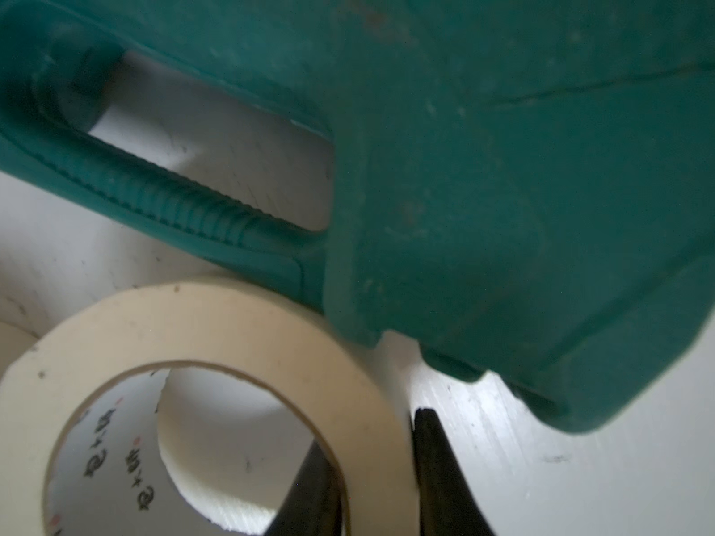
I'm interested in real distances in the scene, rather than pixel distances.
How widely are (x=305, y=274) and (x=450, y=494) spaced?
0.180ft

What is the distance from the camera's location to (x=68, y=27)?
2.94 inches

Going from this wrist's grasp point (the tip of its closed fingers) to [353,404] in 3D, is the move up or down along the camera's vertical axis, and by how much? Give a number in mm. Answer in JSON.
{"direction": "up", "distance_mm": 20}

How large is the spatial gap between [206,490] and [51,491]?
0.06m

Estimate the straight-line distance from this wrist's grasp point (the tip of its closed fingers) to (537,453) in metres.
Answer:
0.07

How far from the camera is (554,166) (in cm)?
5.2

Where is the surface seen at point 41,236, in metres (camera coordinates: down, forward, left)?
(-0.011, 0.117, 0.117)

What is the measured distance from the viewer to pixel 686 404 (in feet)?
0.36

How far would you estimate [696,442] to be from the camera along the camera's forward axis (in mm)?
111

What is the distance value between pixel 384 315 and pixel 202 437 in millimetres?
109

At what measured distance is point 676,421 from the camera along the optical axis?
4.36 inches

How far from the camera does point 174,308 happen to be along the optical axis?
0.07m

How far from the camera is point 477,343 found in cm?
6.0

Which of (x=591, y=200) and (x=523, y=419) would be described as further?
(x=523, y=419)

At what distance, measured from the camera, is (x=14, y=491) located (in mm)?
79

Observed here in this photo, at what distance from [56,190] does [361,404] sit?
0.09 metres

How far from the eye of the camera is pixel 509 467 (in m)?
0.12

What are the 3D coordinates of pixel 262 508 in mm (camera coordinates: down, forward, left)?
(94, 128, 39)

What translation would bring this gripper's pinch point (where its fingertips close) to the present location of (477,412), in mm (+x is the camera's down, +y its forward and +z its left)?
(3, 21, -38)

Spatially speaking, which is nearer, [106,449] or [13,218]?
[106,449]

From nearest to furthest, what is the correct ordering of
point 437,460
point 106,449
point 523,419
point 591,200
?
1. point 591,200
2. point 437,460
3. point 106,449
4. point 523,419

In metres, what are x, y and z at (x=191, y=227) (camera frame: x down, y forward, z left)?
(-0.009, 0.072, 0.039)

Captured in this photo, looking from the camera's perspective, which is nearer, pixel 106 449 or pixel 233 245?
pixel 233 245

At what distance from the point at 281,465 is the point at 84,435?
6.7 cm

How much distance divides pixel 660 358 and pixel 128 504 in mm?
153

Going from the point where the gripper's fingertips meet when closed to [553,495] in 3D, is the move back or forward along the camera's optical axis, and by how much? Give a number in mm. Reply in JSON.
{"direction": "forward", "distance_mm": 24}

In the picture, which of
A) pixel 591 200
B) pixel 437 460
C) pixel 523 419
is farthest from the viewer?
pixel 523 419
